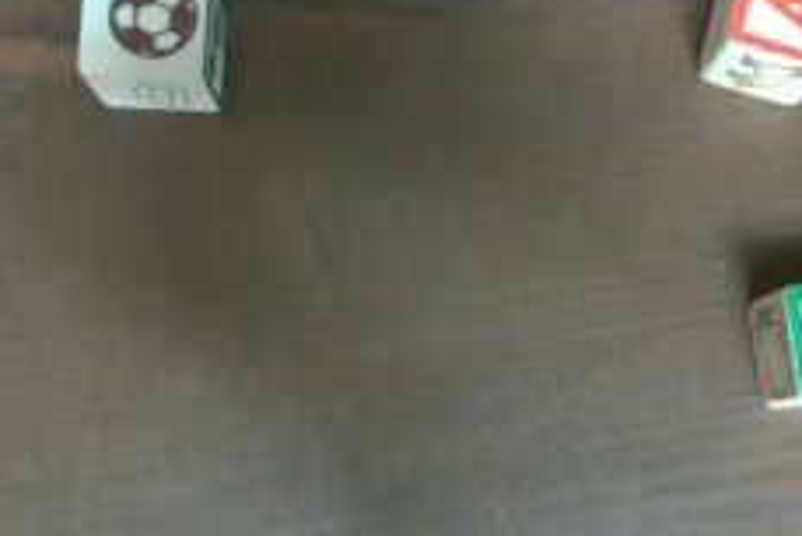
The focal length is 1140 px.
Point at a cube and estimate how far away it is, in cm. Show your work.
Location: (148, 47)
Edge pixels: (83, 29), (226, 37)
Size in the image = sqrt((226 - 83)^2 + (37 - 29)^2) = 143 px
Physical size ≈ 3.4 cm
Depth = focal length * physical size / size in the image = 1140 * 3.4 / 143 = 27.1 cm
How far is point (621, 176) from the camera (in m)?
0.316
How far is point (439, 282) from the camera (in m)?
0.308
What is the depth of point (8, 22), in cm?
30.7
